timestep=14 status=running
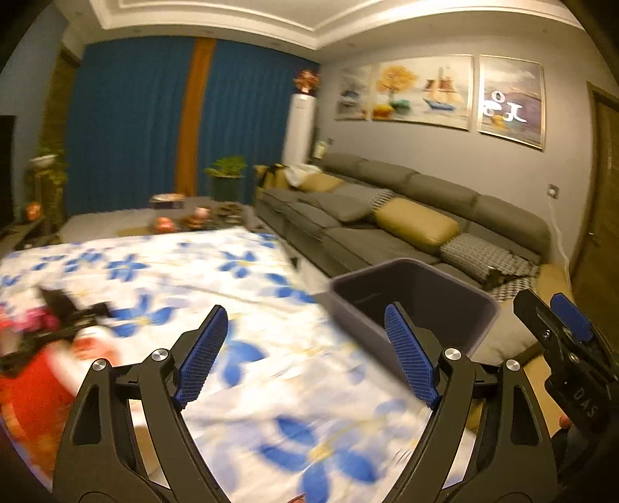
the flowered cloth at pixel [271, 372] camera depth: 23.5 cm
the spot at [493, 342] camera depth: 41.1 cm
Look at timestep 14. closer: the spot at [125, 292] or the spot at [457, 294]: the spot at [125, 292]
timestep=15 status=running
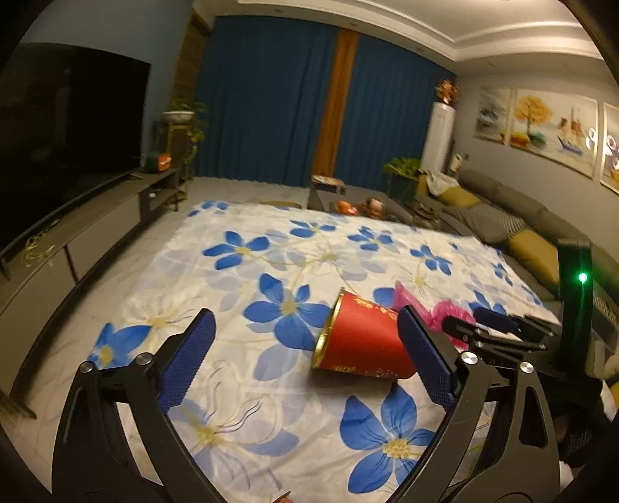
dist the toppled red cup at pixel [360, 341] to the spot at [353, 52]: 350.3 cm
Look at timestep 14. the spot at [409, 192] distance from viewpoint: 187.2 cm
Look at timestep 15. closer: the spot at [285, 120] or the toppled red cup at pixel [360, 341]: the toppled red cup at pixel [360, 341]
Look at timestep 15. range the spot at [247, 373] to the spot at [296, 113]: 313.6 cm
